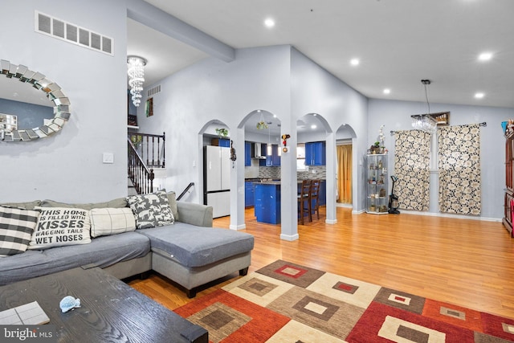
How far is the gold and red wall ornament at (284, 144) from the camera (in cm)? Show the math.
Edge pixels: (286, 133), (284, 153)
Physical size ≈ 34.0 cm
Size in the image = √((286 - 284)² + (153 - 133)²) = 20 px
Focal length ≈ 260 px
Depth = focal length × physical size / size in the image = 260 × 34.0 / 20 = 442.0 cm
